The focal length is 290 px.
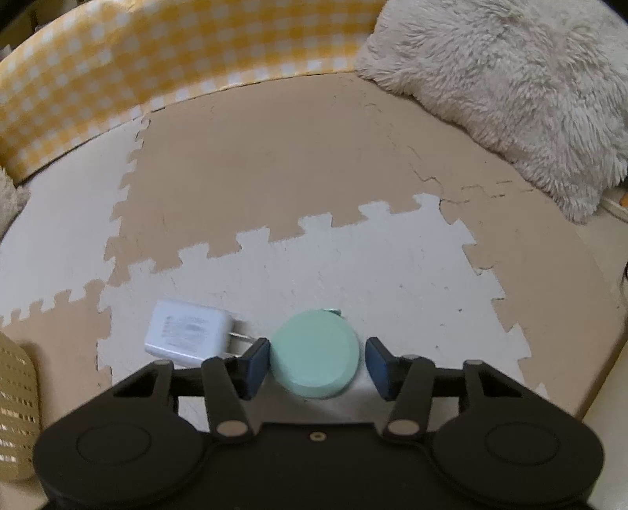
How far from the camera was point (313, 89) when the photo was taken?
331 mm

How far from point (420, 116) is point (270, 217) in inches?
8.76

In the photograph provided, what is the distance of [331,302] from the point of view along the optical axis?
184 mm

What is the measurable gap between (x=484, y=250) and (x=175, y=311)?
0.22m

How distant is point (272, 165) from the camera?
9.84 inches

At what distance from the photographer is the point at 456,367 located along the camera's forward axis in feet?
0.52

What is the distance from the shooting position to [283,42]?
30.8 centimetres

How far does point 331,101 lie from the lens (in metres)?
0.31

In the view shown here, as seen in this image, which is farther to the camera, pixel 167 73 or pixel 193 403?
pixel 167 73

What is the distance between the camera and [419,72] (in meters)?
0.26

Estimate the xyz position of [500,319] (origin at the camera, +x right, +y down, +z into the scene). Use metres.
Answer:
(0.124, 0.032, 0.174)

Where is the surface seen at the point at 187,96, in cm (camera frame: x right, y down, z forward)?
(-19.6, -25.7, 33.6)

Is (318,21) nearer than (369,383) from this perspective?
No

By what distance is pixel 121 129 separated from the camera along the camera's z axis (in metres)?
0.32

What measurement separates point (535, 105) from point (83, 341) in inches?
17.25

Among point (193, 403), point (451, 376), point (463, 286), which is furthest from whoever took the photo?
point (463, 286)

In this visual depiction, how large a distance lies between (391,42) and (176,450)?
40.6 centimetres

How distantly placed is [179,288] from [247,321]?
0.06 m

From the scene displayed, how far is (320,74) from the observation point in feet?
1.18

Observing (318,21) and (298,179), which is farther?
(318,21)

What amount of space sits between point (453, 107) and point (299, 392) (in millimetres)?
312

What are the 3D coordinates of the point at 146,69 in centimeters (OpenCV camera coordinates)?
(-23.5, -27.3, 26.7)

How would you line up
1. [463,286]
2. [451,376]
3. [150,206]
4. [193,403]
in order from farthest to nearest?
[150,206] > [463,286] > [193,403] > [451,376]
